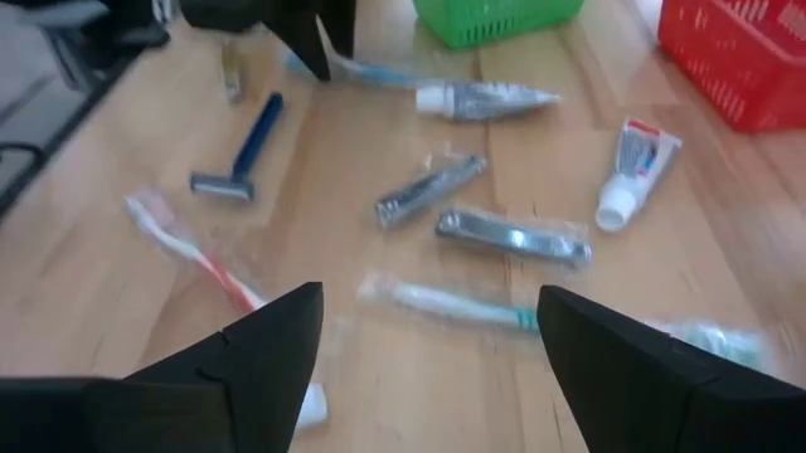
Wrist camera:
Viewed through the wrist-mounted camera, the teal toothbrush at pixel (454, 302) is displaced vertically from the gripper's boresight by 0.047 m down.
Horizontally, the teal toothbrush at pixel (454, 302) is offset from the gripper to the right.
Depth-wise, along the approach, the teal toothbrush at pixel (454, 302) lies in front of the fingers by 0.077 m.
